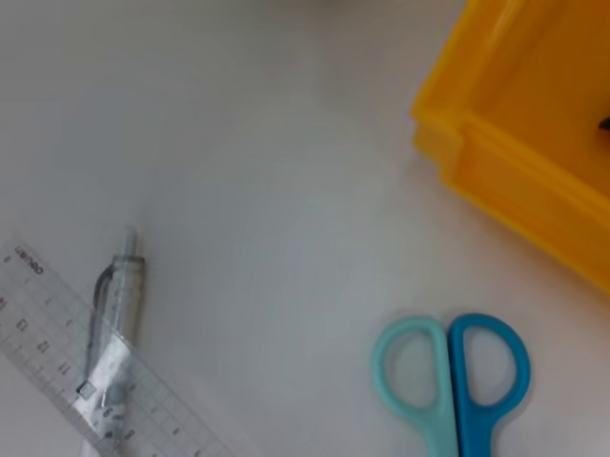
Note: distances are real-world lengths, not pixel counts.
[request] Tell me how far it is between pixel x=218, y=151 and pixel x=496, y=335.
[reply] 12.0cm
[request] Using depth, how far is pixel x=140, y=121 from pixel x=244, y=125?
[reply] 4.0cm
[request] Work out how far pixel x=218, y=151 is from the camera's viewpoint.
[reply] 21.8cm
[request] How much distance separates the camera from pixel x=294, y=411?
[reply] 19.5cm
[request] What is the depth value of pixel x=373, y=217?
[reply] 21.2cm
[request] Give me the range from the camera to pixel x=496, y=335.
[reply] 20.2cm
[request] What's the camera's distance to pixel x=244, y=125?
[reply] 22.1cm
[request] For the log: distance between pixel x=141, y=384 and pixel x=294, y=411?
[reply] 5.2cm
